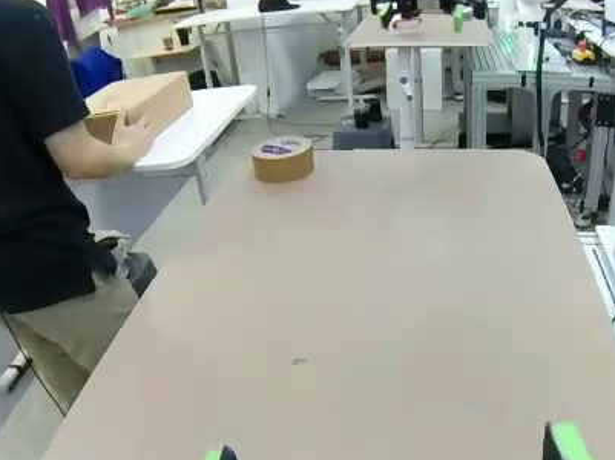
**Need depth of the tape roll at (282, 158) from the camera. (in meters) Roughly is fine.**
0.97

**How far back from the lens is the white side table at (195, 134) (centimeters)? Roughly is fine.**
134

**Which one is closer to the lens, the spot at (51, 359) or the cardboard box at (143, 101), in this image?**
spot at (51, 359)

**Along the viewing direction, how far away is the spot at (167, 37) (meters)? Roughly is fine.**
4.12

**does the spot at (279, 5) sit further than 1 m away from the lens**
Yes.

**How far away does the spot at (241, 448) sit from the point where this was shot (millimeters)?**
493

